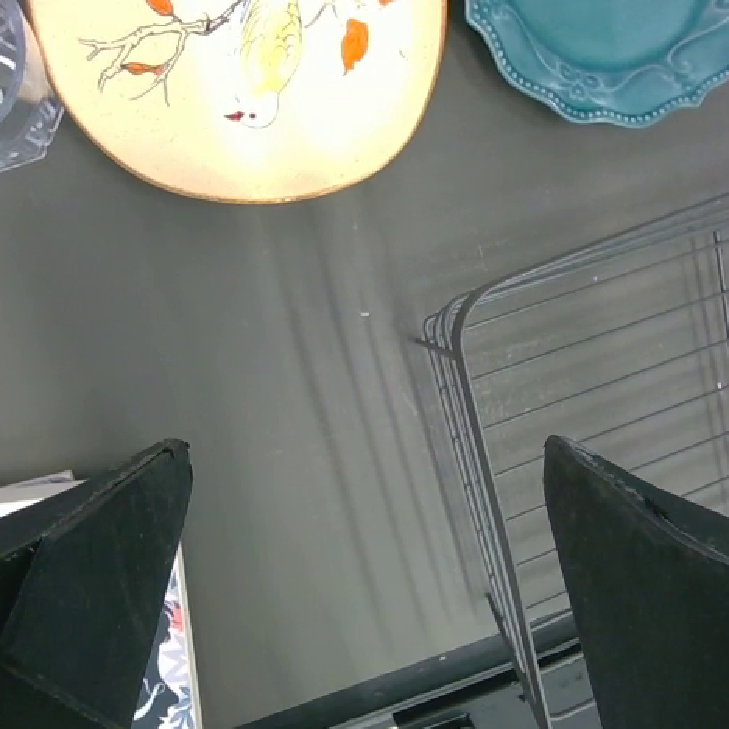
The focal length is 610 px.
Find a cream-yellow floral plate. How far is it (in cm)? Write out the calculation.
Position in the image: (221, 100)
Edge pixels: (63, 101), (427, 101)
Apparent size = 427 − 63 = 364 px
True size ≈ 18.0 cm
Depth = focal length × true size ÷ apparent size = 610 × 18.0 ÷ 364 = 30.2 cm
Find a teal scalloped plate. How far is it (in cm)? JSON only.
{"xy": [623, 63], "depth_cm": 35.0}
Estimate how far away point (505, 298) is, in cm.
36.8
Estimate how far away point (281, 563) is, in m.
0.36
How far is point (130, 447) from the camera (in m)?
0.34
